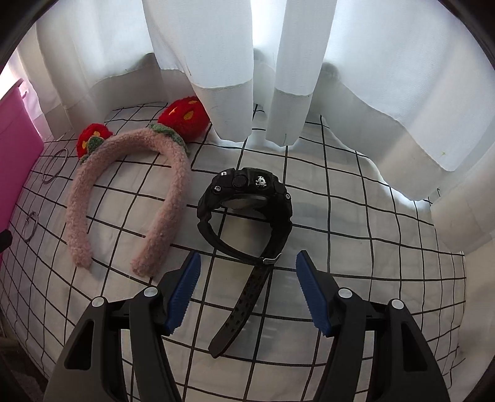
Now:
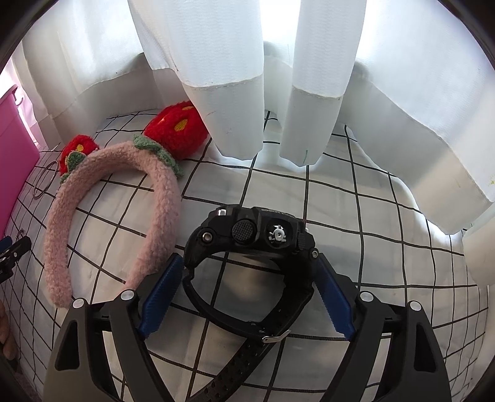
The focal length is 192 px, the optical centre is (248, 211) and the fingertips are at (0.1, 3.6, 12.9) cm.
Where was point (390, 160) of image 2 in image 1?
[357, 141]
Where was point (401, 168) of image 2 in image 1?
[366, 147]
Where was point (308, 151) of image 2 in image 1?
[287, 135]
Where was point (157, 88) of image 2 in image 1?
[163, 85]
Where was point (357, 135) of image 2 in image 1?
[329, 123]
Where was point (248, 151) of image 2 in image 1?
[240, 136]
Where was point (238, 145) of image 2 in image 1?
[233, 131]
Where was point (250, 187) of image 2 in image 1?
[242, 162]
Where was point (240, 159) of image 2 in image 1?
[234, 141]
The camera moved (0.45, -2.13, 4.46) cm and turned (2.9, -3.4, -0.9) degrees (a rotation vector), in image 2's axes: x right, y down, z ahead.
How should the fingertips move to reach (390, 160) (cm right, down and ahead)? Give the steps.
In image 1: (357, 141)
Lens distortion: too large to triangulate
Depth ≈ 14.0 cm
Right of the camera ≈ 13.4 cm
Down from the camera ≈ -4.8 cm
From the fingertips = (right, down, depth) − fingertips = (13.4, -4.8, 14.0) − (0.1, 3.6, 12.9) = (13.3, -8.4, 1.1) cm
Would the fingertips close on that exact spot? no
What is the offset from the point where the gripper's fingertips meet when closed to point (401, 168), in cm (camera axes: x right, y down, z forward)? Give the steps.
In image 1: (366, 147)
Lens distortion: too large to triangulate
Depth ≈ 13.5 cm
Right of the camera ≈ 14.5 cm
Down from the camera ≈ -4.1 cm
From the fingertips = (right, down, depth) − fingertips = (14.5, -4.1, 13.5) − (0.1, 3.6, 12.9) = (14.4, -7.7, 0.6) cm
Would the fingertips close on that exact spot? no
